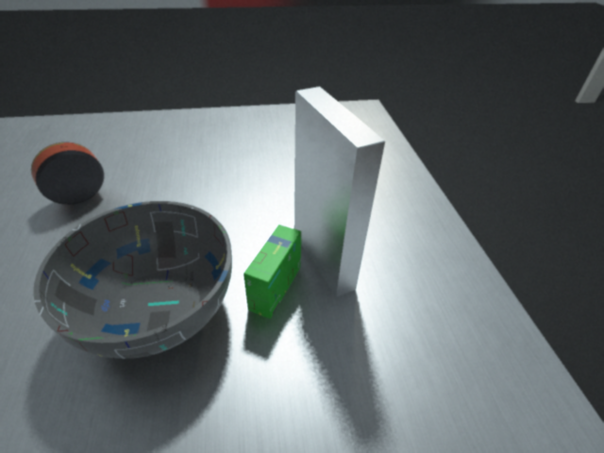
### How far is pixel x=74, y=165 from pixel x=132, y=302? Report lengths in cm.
Approximately 22.8 cm.

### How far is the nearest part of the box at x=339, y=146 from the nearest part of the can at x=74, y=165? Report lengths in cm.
Approximately 29.1 cm.

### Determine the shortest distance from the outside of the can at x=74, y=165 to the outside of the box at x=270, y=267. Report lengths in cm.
Approximately 29.3 cm.

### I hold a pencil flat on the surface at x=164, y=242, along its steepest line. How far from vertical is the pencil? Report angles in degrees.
Approximately 35 deg.

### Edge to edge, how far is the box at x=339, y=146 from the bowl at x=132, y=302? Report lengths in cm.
Approximately 10.0 cm.

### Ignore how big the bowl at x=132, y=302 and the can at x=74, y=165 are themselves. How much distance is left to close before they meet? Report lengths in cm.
Approximately 14.7 cm.

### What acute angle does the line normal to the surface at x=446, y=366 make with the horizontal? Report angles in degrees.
Approximately 90 deg.

